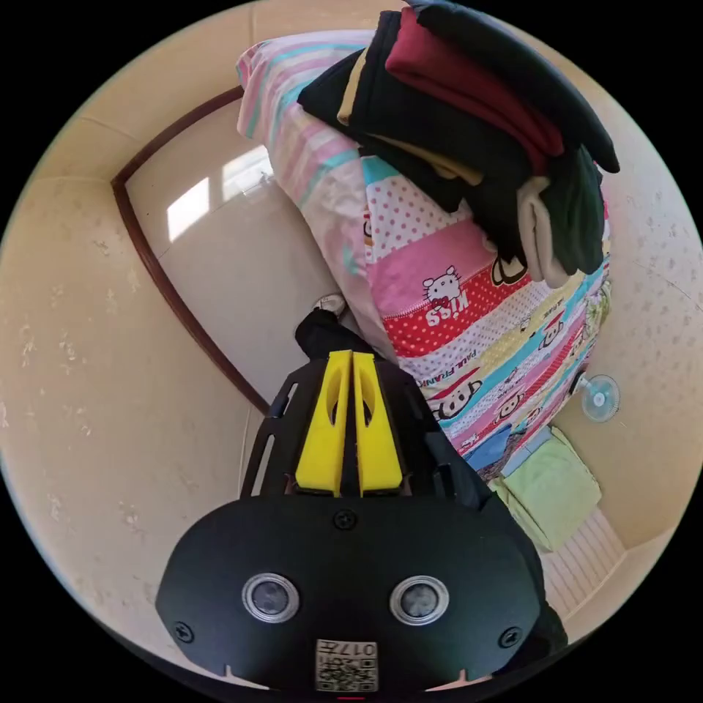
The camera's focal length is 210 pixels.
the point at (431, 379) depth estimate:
55cm
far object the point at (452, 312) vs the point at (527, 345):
The point at (527, 345)
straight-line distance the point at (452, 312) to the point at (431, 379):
20cm
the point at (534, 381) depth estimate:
82cm
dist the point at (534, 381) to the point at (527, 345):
34cm
